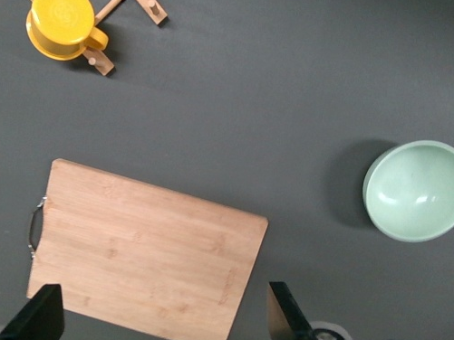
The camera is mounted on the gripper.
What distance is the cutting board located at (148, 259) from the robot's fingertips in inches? 15.5
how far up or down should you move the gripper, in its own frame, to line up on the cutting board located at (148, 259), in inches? down 4.2
